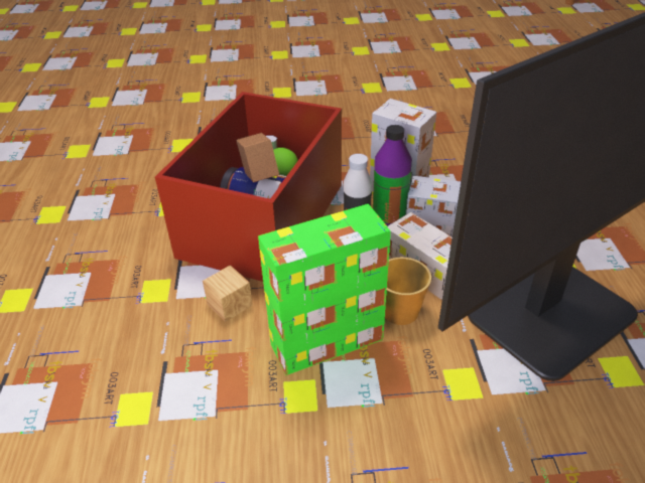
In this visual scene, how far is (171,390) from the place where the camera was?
33.09 inches

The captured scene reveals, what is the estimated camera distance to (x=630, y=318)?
912 mm

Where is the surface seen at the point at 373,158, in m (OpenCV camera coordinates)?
(0.094, -0.154, 1.126)

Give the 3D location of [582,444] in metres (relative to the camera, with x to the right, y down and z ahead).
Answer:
(0.327, 0.256, 0.768)

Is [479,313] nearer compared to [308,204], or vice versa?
[479,313]

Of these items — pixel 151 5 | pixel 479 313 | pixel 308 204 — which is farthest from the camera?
pixel 151 5

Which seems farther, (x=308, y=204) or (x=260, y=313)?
(x=308, y=204)

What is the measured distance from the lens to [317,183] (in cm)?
105.9

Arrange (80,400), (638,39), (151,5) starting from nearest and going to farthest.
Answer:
(638,39)
(80,400)
(151,5)

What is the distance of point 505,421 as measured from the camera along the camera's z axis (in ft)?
2.607

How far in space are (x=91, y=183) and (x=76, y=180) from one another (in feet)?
0.118

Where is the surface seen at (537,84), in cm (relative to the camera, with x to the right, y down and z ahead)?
(19.9, -14.6, 56.4)

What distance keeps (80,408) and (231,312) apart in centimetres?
24.7

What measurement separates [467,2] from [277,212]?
1388mm

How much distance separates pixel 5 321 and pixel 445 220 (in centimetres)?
73.4

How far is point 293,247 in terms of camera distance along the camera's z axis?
0.743 m

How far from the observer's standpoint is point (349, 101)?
1.469 m

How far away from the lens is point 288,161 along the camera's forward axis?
1085 mm

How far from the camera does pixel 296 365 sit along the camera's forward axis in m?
0.852

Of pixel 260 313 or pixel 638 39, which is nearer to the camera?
pixel 638 39

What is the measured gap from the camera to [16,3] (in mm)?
2033

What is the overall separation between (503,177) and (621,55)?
0.592 feet

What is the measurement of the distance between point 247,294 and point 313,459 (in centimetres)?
28.2
